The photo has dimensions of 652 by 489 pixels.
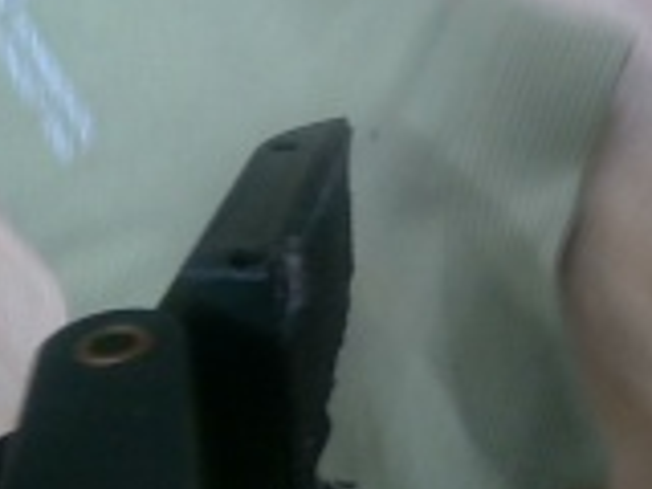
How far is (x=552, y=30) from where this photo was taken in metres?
0.138

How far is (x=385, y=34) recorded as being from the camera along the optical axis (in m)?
0.144

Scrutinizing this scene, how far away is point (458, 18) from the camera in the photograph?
5.57 inches

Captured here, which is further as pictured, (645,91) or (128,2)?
(128,2)

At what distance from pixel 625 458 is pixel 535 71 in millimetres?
60

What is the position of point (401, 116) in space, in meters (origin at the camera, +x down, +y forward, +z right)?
(-0.021, 0.140, 0.012)

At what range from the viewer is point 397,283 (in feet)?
0.441

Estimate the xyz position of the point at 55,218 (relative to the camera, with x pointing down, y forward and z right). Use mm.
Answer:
(-5, 149, -43)

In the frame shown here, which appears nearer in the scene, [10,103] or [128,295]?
[128,295]

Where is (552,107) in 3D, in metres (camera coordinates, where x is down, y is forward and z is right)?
(-0.021, 0.135, 0.036)

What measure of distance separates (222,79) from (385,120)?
0.027m

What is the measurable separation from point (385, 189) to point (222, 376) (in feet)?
0.222

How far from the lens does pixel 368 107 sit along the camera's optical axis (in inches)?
5.54

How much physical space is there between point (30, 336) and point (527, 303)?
7.7 centimetres

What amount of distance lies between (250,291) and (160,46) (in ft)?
0.288

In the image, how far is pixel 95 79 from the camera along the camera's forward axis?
0.152 metres

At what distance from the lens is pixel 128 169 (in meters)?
0.148

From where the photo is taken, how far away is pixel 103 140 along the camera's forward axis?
0.492 ft

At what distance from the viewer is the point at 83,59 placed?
153 millimetres

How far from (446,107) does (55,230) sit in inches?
2.57
